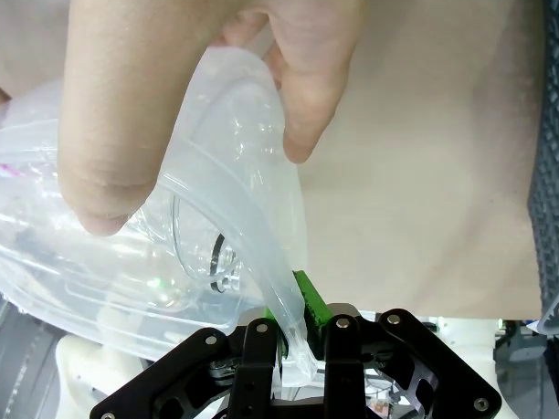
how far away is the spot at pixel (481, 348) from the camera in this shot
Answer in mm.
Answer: about 498 millimeters
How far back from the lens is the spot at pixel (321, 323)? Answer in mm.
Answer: about 118 millimeters
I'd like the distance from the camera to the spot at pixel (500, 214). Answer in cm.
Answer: about 28.2 centimeters
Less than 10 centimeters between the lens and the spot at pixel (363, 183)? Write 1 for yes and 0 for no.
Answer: 0
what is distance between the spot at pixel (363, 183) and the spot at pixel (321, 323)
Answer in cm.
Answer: about 20.5 centimeters
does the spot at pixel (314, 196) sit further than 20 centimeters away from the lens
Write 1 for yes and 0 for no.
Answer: 1
